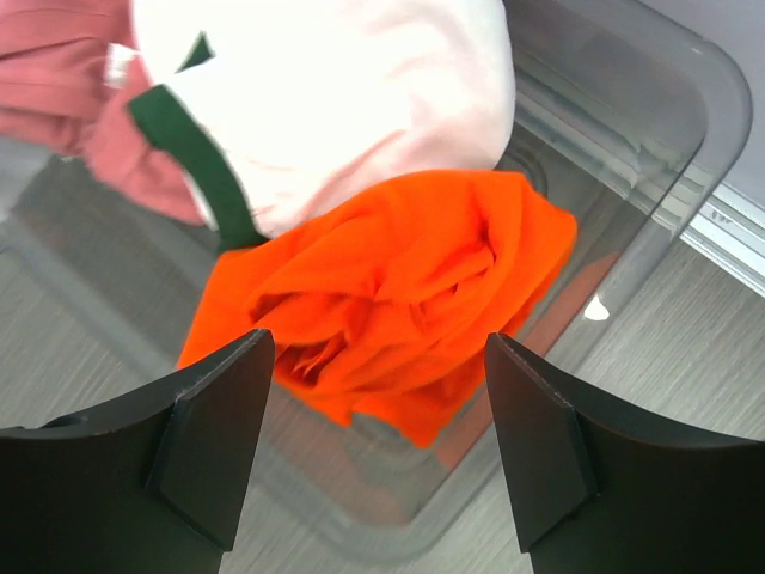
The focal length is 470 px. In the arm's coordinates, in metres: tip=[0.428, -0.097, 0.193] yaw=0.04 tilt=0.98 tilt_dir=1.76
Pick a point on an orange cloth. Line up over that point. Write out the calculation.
Orange cloth: at (380, 298)
Going straight down, the gripper lands at: (417, 337)
Offset right in the image ≈ -0.017 m
Offset up in the image ≈ 0.020 m
Image right, in the arm's axes = (cos(yaw), sin(yaw)) = (cos(0.04), sin(0.04)) = (0.999, 0.040)
Image up, in the arm's axes = (-sin(yaw), cos(yaw)) = (-0.040, 0.999)
Move = offset right × image right + offset up × image up = -0.017 × (0.999, 0.040) + 0.020 × (-0.040, 0.999) = (-0.018, 0.019) m
Target = tip + move = (0.428, -0.097) + (-0.018, 0.019) = (0.410, -0.078) m
Length of the move = √((-0.018)² + 0.019²) = 0.026 m
Lined up before the move (within 0.02 m)? 0.026 ≥ 0.02, so no
